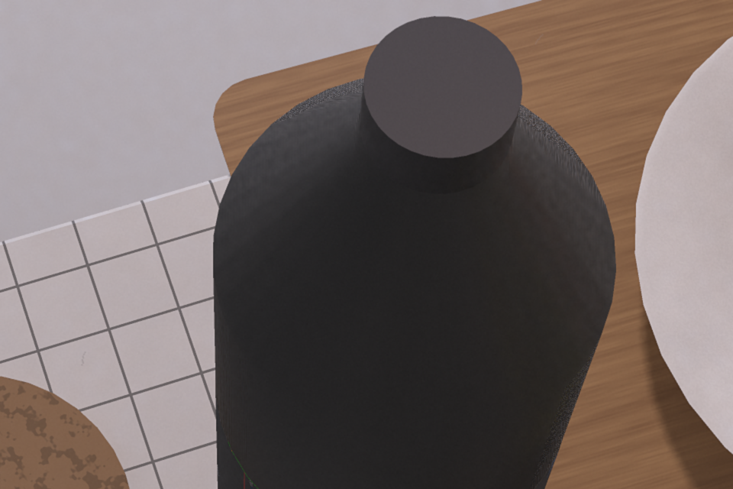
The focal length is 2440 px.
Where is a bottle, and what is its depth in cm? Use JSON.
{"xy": [408, 280], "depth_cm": 48.5}
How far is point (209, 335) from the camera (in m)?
0.770
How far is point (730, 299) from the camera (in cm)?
77.3
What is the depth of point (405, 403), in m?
0.505
